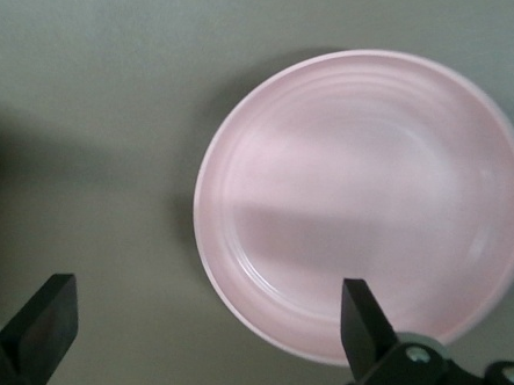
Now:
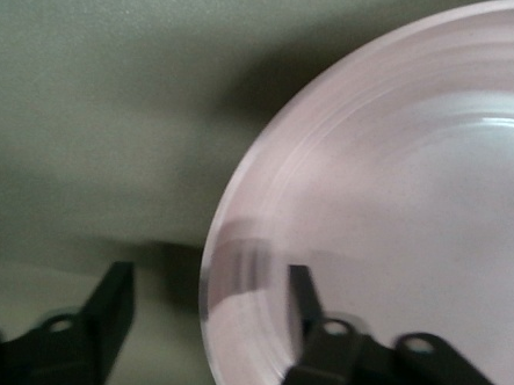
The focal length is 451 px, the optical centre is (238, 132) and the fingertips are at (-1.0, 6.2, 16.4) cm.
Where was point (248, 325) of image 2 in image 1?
[222, 246]
